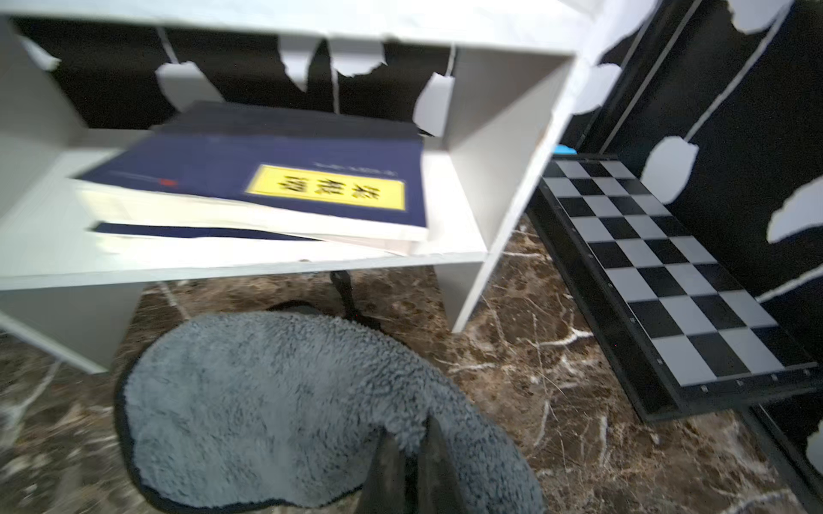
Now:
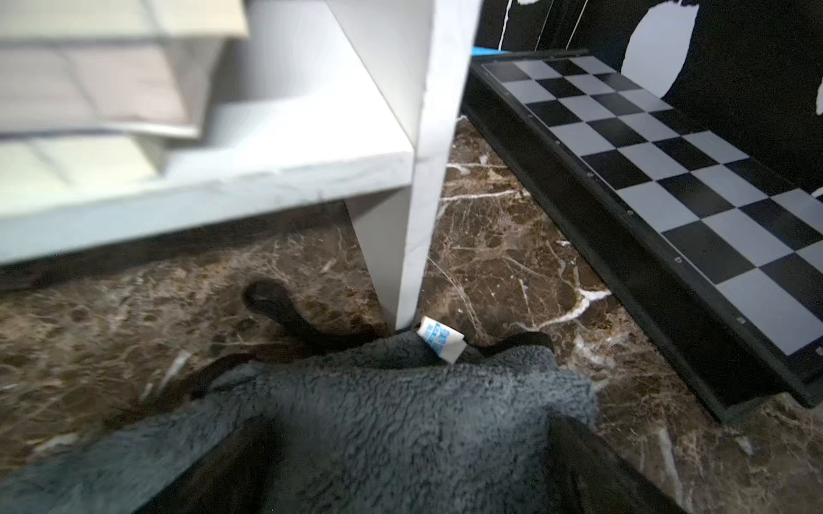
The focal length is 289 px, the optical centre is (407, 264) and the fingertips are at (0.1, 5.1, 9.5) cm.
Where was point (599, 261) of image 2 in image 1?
[588, 313]
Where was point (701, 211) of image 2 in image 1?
[660, 293]
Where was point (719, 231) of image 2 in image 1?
[668, 308]
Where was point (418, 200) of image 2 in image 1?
[486, 267]
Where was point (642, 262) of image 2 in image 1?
[612, 319]
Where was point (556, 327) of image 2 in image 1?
[550, 347]
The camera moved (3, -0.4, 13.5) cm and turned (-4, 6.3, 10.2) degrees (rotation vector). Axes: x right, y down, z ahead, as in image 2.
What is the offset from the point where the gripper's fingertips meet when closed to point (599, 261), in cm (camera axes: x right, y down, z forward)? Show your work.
Match in image 1: (588, 313)
Lens distortion: small
Corrected for the turn = (588, 313) rotated by (4, -6.3, -10.2) degrees = (549, 262)
Shift in x = 549 - 599 = -50 px
Pixels from centre = 549 - 407 = 142 px
Depth = (focal length · move right - pixels from centre · move ahead) / shift = (289 · 3 - 142 · 13.5) / (-50) = (867 - 1917) / (-50) = -1050 / (-50) = 21.0 cm
Right of the camera = (x - centre x) · depth / focal length = (599 - 407) · 21.0 / 289 = 14.0 cm
Down from the camera = (y - centre y) · depth / focal length = (261 - 264) · 21.0 / 289 = -0.2 cm
From the fingertips = (right, down, depth) - fingertips = (14.0, -0.2, 21.0) - (0.1, 5.1, 9.5) = (13.9, -5.3, 11.5) cm
Would closing now pinch that exact spot? no
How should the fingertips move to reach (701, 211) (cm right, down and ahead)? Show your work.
Match in image 1: (660, 293)
Lens distortion: small
Corrected for the turn = (660, 293) rotated by (4, -6.3, -10.2) degrees = (608, 232)
Shift in x = 608 - 701 = -93 px
Pixels from centre = 608 - 407 = 201 px
Depth = (focal length · move right - pixels from centre · move ahead) / shift = (289 · 3 - 201 · 13.5) / (-93) = (867 - 2713.5) / (-93) = -1846.5 / (-93) = 19.9 cm
Right of the camera ≈ 20.4 cm
Down from the camera ≈ -3.4 cm
From the fingertips = (right, down, depth) - fingertips = (20.4, -3.4, 19.9) - (0.1, 5.1, 9.5) = (20.3, -8.5, 10.4) cm
Would closing now pinch that exact spot? no
